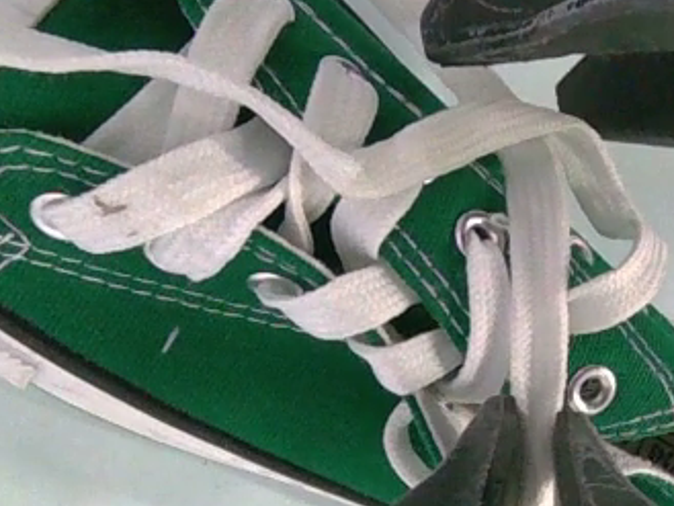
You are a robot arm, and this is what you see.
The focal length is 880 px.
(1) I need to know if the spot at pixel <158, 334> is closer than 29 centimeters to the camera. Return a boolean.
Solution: true
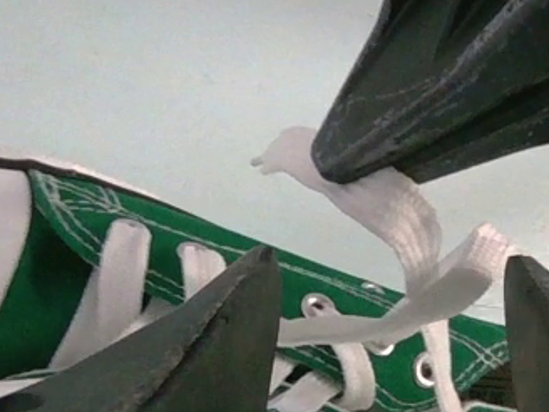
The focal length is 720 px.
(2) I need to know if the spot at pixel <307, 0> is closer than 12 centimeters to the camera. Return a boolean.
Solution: false
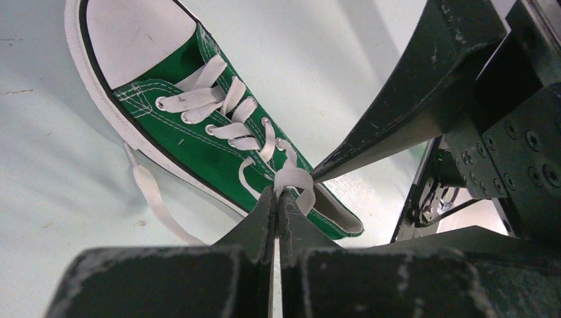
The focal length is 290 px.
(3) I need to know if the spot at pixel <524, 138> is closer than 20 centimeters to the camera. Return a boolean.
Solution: true
